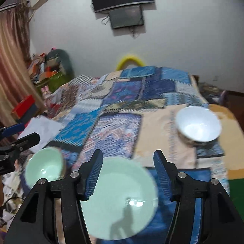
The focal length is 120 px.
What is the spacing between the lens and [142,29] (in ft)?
3.488

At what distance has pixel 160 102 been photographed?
51.0 centimetres

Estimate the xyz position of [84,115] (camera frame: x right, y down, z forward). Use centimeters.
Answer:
(-16.4, -2.8, 48.5)

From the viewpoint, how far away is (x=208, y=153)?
231 millimetres

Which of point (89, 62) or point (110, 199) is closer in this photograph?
point (110, 199)

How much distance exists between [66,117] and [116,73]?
0.507 m

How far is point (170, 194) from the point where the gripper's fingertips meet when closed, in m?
0.072

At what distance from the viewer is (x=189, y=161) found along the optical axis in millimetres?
236

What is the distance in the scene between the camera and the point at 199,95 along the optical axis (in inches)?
20.20

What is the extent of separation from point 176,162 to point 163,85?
0.459 m

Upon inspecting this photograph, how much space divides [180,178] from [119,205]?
7.49 inches

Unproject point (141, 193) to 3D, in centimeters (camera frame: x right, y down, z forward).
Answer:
(3.8, 14.4, 19.9)

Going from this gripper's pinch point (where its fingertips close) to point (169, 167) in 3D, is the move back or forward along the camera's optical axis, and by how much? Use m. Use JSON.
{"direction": "back", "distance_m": 0.047}

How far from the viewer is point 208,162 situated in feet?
0.714

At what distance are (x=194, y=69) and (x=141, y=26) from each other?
89.8 cm

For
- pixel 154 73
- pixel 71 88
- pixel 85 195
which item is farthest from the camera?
pixel 71 88

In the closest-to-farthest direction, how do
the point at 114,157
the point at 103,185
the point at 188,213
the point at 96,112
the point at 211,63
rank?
the point at 188,213 < the point at 103,185 < the point at 114,157 < the point at 96,112 < the point at 211,63

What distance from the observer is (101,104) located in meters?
0.646

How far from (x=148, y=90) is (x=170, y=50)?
3.339ft

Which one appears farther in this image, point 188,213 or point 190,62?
point 190,62

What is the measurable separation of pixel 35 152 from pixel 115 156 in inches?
25.55

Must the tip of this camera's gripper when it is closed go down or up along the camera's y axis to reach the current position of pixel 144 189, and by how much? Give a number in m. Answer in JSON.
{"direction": "down", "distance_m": 0.096}

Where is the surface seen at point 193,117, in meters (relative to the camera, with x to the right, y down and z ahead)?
(0.229, -0.014, 0.327)

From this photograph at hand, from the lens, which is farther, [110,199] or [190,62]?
[190,62]

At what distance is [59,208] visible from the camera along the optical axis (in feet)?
0.664

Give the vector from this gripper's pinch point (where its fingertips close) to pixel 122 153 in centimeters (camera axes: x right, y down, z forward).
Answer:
(-0.6, 4.1, 16.4)

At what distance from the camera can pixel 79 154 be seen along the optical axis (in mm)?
335
